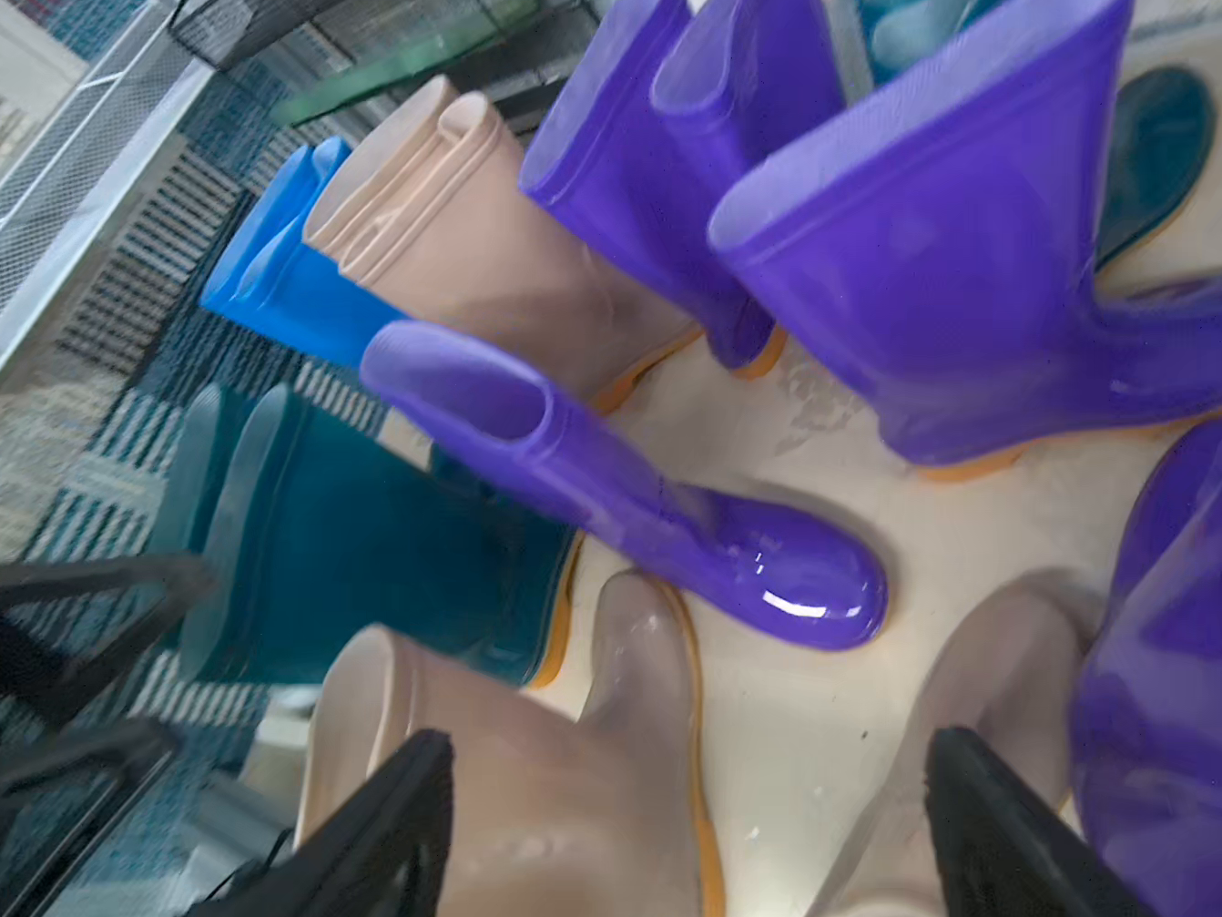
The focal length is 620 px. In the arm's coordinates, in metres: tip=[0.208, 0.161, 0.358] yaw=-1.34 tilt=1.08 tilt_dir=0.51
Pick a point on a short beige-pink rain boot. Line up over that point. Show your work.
Short beige-pink rain boot: at (583, 886)
Going straight down, the gripper lands at: (961, 814)
Gap right in the image ≈ -0.168 m
Gap up in the image ≈ -0.031 m
Image right, in the arm's axes = (cos(yaw), sin(yaw)) = (cos(-1.34), sin(-1.34)) = (0.229, -0.973)
Image up, in the arm's axes = (-sin(yaw), cos(yaw)) = (0.973, 0.229)
Move = gap right * image right + gap up * image up = -0.168 * (0.229, -0.973) + (-0.031) * (0.973, 0.229) = (-0.069, 0.156) m
New position = tip + move = (0.208, 0.161) + (-0.069, 0.156) = (0.139, 0.317) m
Length of the move = sqrt((-0.069)^2 + 0.156^2) = 0.171 m
Lined up before the move (within 0.02 m)? 0.171 >= 0.02, so no
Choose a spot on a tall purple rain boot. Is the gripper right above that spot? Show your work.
Tall purple rain boot: at (777, 567)
Going straight down, the gripper lands at: (961, 814)
Gap right in the image ≈ -0.082 m
Gap up in the image ≈ 0.131 m
Image right, in the arm's axes = (cos(yaw), sin(yaw)) = (cos(-1.34), sin(-1.34)) = (0.229, -0.973)
Image up, in the arm's axes = (-sin(yaw), cos(yaw)) = (0.973, 0.229)
Move = gap right * image right + gap up * image up = -0.082 * (0.229, -0.973) + 0.131 * (0.973, 0.229) = (0.109, 0.110) m
New position = tip + move = (0.208, 0.161) + (0.109, 0.110) = (0.317, 0.271) m
Length of the move = sqrt(0.109^2 + 0.110^2) = 0.155 m
Lined up (within 0.02 m)? 0.155 >= 0.02, so no
